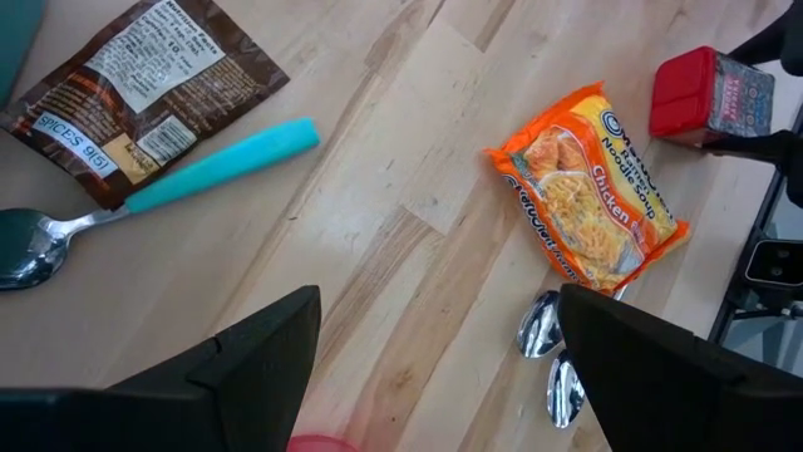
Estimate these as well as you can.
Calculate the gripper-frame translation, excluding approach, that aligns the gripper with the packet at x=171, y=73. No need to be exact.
Left by 14 cm; up by 6 cm.
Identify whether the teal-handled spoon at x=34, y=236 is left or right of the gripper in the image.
Left.
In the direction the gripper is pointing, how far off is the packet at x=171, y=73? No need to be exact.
Approximately 14 cm.
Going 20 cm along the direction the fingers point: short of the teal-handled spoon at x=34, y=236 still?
No.
